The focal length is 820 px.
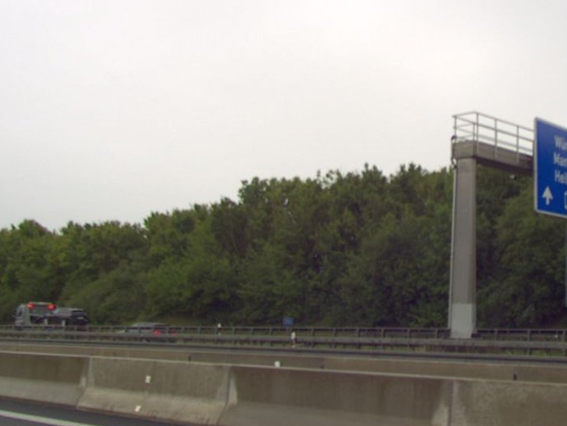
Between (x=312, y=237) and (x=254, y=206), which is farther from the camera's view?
(x=254, y=206)

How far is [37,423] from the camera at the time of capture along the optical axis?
1166 cm

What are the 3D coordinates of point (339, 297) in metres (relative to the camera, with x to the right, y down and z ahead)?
(4.31, 6.13, 60.45)

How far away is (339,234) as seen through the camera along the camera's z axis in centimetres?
6284

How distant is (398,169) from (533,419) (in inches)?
2252

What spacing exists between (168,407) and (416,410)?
428cm

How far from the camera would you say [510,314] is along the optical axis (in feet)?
157

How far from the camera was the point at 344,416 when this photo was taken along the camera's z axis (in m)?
8.83

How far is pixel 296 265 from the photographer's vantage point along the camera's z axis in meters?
64.0

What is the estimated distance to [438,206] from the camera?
2307 inches

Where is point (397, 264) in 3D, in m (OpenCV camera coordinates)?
(7.71, 3.36, 54.55)

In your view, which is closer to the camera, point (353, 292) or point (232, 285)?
point (353, 292)

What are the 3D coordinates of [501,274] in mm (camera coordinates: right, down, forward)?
(14442, 3859, 52602)

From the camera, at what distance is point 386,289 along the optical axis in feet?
181

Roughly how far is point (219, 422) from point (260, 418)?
68 cm

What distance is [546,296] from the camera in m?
46.0

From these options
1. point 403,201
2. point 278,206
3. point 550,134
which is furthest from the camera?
point 278,206

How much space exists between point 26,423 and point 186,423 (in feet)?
8.40

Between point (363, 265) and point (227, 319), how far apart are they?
15.5 metres

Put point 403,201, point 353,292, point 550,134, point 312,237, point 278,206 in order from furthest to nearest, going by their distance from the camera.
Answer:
point 278,206
point 312,237
point 403,201
point 353,292
point 550,134

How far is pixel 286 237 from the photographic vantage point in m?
64.1

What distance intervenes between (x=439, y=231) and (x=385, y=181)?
1743cm

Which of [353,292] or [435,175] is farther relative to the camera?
[435,175]
